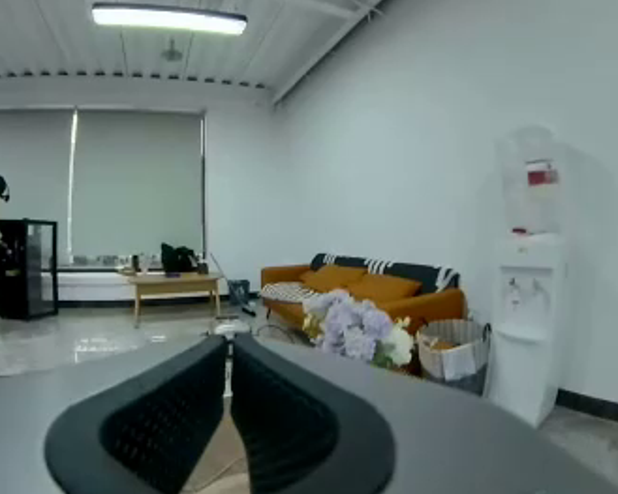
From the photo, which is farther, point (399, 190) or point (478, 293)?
point (399, 190)

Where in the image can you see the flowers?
(357, 329)

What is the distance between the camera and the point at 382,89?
6.958ft

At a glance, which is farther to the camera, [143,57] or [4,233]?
[143,57]

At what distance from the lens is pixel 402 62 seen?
189.0cm

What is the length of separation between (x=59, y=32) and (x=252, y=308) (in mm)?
3567

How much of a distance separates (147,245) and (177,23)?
101.60 inches

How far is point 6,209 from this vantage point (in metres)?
2.208

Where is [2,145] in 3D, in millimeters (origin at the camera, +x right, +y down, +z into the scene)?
(-3733, -1156, 2068)

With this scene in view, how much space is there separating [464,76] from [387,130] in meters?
0.724

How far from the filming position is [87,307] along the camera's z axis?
268.4 cm

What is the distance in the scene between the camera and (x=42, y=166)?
7.840 feet

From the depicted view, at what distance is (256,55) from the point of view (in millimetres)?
2689

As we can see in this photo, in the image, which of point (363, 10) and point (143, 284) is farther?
point (143, 284)

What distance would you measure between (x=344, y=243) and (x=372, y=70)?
5.107 ft

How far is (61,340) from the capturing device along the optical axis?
5.795ft

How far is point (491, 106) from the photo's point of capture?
1.443m

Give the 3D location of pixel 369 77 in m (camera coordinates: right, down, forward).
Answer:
(0.572, -1.404, 2.207)
